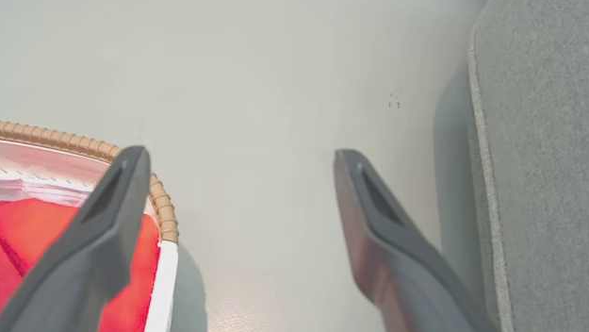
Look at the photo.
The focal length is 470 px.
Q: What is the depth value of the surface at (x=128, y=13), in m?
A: 0.517 m
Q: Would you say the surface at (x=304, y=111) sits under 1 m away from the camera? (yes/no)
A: yes
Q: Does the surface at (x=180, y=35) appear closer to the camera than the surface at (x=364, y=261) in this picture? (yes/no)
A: no
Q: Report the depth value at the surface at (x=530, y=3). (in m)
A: 0.299 m
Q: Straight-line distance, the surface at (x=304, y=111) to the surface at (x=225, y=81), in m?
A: 0.090 m
